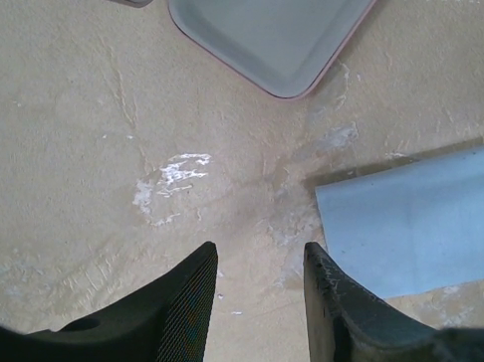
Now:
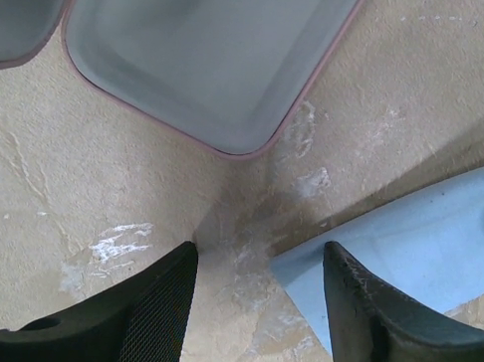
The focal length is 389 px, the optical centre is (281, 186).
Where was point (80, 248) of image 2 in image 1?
[153, 169]
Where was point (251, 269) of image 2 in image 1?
[285, 205]
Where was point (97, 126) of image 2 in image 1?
[179, 71]
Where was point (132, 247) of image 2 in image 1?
[193, 173]
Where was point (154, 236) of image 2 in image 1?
[211, 166]
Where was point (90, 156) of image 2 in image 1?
[171, 94]
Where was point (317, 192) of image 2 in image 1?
[346, 143]
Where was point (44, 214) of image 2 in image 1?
[131, 137]
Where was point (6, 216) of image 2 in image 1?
[104, 136]
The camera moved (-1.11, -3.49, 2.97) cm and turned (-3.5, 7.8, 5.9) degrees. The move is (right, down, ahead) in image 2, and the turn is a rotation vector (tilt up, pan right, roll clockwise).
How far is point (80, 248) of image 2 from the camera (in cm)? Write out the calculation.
Match in image 1: (153, 169)
Lens distortion: small
With the camera's turn undone = (153, 169) rotated by (3.5, -7.8, -5.9) degrees = (88, 160)
Disparity in y = 160 − 248 = -88 px
Pixels from centre = 160 − 186 = -26 px
Depth = (focal length × move down − pixels from centre × move ahead) / disparity = (389 × (-3.49) − (-26) × 2.97) / (-88) = (-1357.61 − (-77.22)) / (-88) = -1280.39 / (-88) = 14.5 cm
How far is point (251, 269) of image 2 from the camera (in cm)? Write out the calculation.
Match in image 1: (285, 205)
Lens distortion: small
With the camera's turn undone = (285, 205) rotated by (3.5, -7.8, -5.9) degrees = (233, 184)
Disparity in y = 184 − 269 = -85 px
Pixels from centre = 184 − 186 = -2 px
Depth = (focal length × move down − pixels from centre × move ahead) / disparity = (389 × (-3.49) − (-2) × 2.97) / (-85) = (-1357.61 − (-5.94)) / (-85) = -1351.67 / (-85) = 15.9 cm
